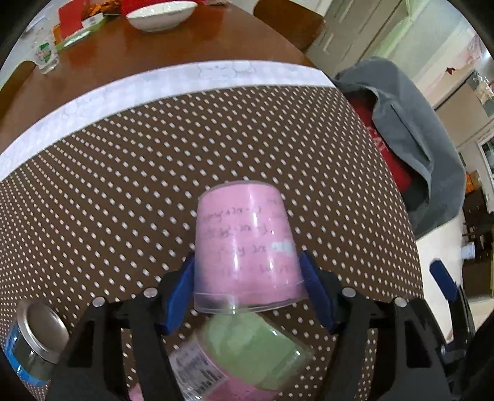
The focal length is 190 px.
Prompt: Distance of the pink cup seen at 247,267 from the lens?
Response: It's roughly 8.5 cm from the lens.

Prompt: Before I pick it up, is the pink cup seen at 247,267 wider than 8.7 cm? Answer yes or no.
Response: No

